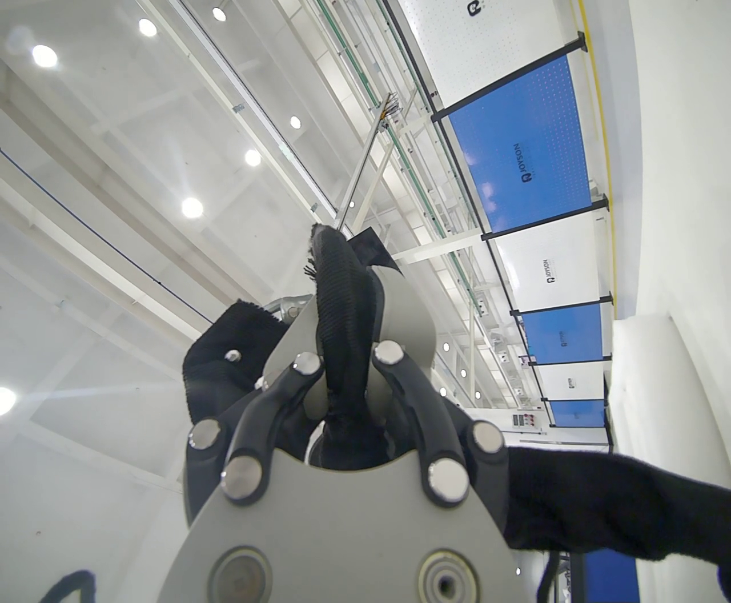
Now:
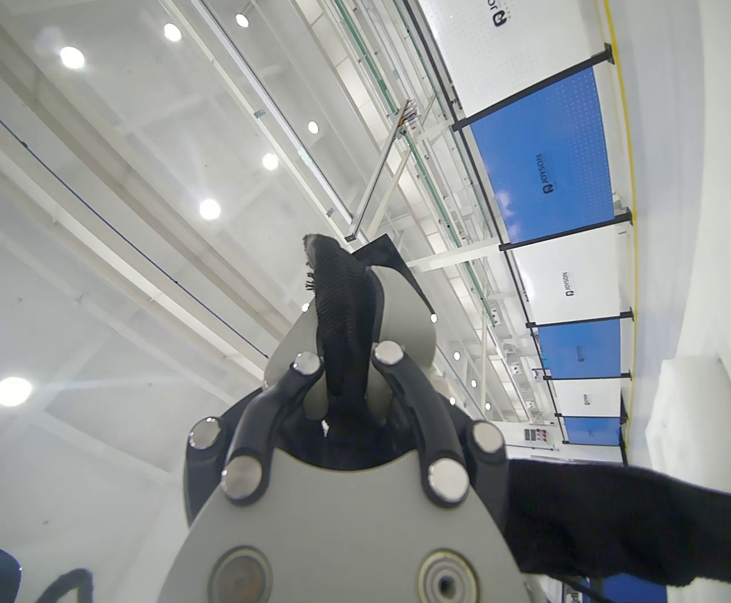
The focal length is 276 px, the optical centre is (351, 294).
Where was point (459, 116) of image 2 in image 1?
[438, 107]
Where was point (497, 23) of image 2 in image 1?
[471, 12]
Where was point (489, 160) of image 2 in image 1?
[469, 151]
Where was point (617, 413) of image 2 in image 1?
[600, 395]
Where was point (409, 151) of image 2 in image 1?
[392, 144]
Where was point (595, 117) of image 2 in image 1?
[571, 106]
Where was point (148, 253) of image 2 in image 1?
[129, 254]
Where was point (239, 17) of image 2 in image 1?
[215, 11]
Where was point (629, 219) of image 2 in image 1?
[606, 205]
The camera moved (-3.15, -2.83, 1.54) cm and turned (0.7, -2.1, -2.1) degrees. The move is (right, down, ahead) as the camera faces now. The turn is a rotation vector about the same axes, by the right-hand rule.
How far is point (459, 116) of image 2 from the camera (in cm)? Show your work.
Same point in image 1: (438, 107)
Lens distortion: too large to triangulate
Depth by eye ≈ 237.3 cm
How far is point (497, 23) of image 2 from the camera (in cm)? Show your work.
Same point in image 1: (471, 12)
Lens distortion: too large to triangulate
Depth by eye ≈ 182.3 cm
